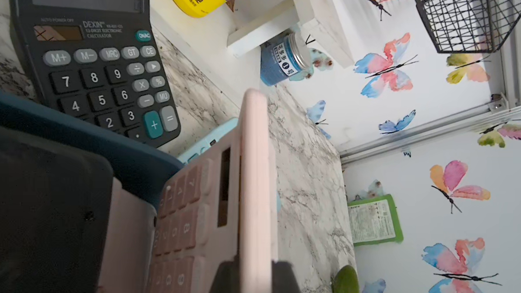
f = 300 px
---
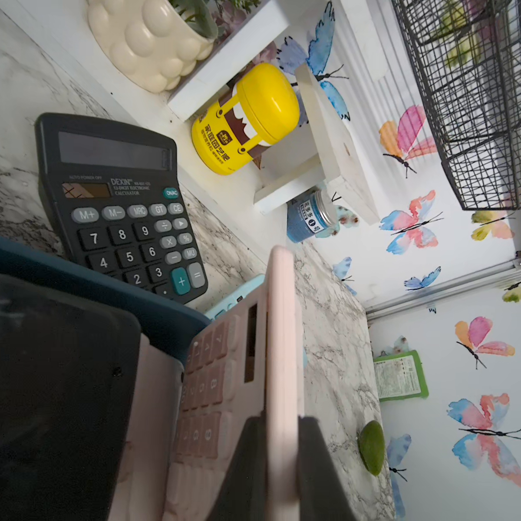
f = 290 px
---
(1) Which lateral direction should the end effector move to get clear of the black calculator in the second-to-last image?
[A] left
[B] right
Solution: B
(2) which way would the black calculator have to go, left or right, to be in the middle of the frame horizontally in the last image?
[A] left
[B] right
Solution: B
